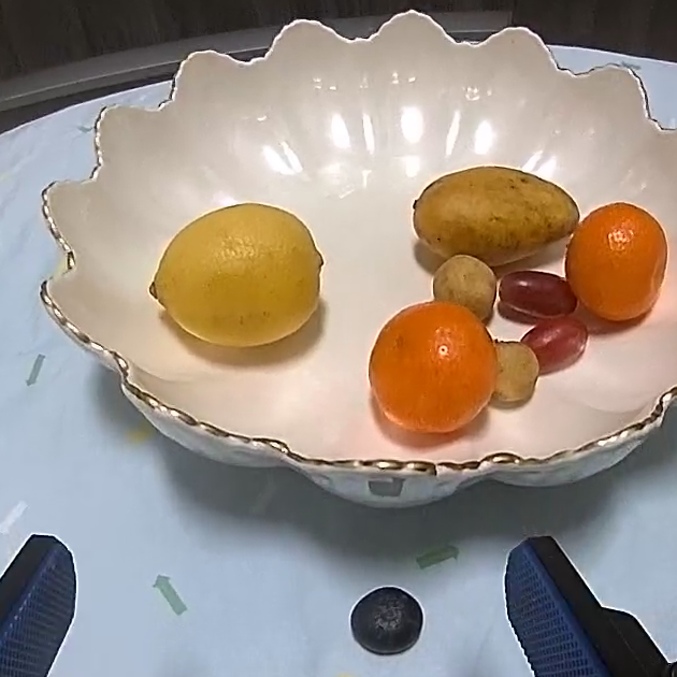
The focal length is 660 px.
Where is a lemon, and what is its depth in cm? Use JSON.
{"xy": [241, 276], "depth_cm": 22.9}
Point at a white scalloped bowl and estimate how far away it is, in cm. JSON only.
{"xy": [336, 131], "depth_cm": 33.1}
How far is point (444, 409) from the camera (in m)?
0.21
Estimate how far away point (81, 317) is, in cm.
21.3
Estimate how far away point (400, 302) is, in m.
0.27
